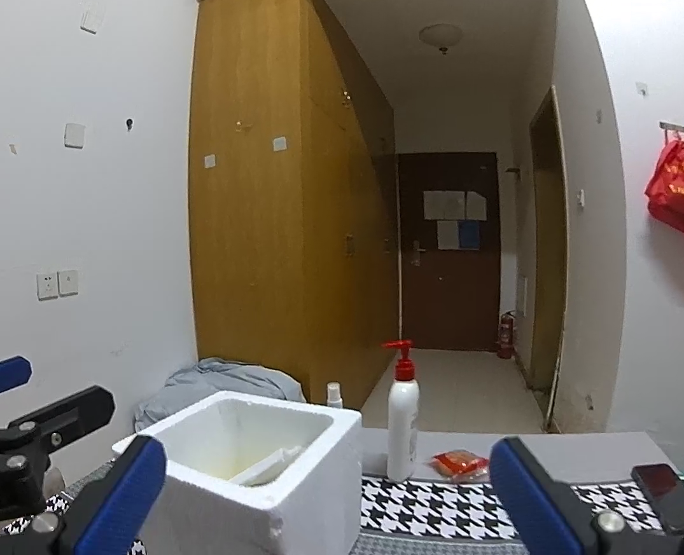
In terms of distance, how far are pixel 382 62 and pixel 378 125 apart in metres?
0.56

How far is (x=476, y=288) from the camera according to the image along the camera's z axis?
12.482 feet

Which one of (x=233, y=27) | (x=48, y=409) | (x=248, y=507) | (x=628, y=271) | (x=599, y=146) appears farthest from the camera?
(x=233, y=27)

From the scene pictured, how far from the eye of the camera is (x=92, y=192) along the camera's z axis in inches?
46.81

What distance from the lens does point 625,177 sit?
1107mm

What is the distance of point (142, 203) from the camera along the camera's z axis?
57.11 inches

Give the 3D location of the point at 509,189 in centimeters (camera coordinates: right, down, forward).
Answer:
(168.1, -92.1, 362.7)

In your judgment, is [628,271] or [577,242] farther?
[577,242]

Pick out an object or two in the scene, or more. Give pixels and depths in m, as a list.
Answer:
- houndstooth cloth (453, 531): 0.371 m
- pump bottle (403, 421): 0.481 m

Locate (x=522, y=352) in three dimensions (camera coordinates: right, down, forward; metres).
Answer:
(1.575, 0.614, 3.098)

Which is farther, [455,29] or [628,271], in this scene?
[455,29]

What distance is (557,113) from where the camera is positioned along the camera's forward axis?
1839 millimetres

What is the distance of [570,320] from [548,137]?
50.57 inches

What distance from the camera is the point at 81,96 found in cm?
108.4

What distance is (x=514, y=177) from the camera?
355.4cm

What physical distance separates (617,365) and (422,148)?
3.18m

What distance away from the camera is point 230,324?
68.12 inches

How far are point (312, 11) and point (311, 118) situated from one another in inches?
25.80
